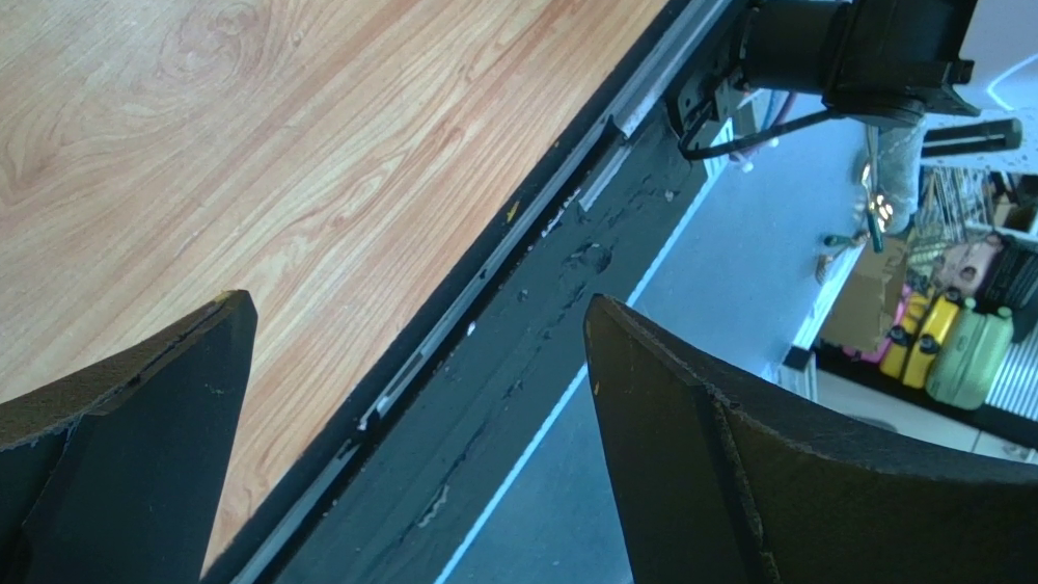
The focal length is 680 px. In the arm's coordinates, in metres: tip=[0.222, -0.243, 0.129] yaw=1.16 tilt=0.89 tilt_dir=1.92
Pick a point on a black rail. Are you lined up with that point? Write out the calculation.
Black rail: pixel (560, 254)
Going straight down, the gripper lands at: (186, 201)
Error right in the image ≈ 0.226 m
Error up in the image ≈ -0.073 m
Image right, in the arm's axes = (cos(yaw), sin(yaw)) = (cos(1.16), sin(1.16)) = (0.399, 0.917)
Image up, in the arm's axes = (-sin(yaw), cos(yaw)) = (-0.917, 0.399)
Move = error right * image right + error up * image up = 0.226 * (0.399, 0.917) + (-0.073) * (-0.917, 0.399) = (0.157, 0.178) m
New position = tip + move = (0.222, -0.243) + (0.157, 0.178) = (0.379, -0.065) m
Length of the move = sqrt(0.157^2 + 0.178^2) = 0.237 m
Lined up (within 0.02 m)? 0.237 >= 0.02, so no
